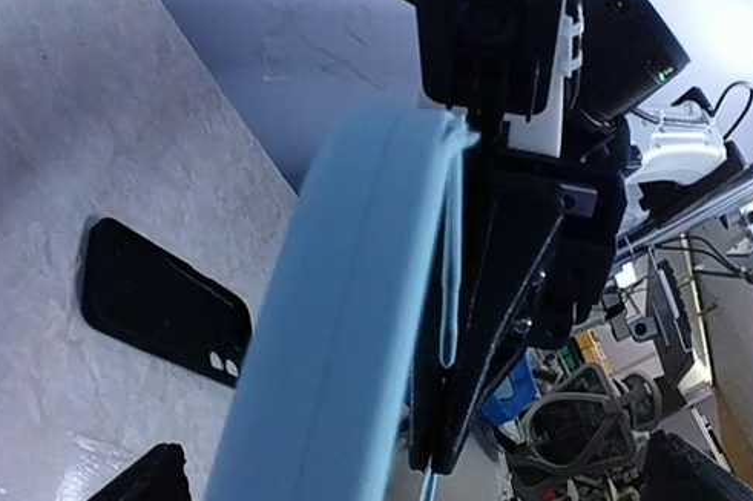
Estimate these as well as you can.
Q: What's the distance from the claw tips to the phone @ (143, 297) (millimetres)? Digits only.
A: 269
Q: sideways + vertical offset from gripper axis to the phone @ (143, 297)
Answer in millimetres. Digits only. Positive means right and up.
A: -165, -97
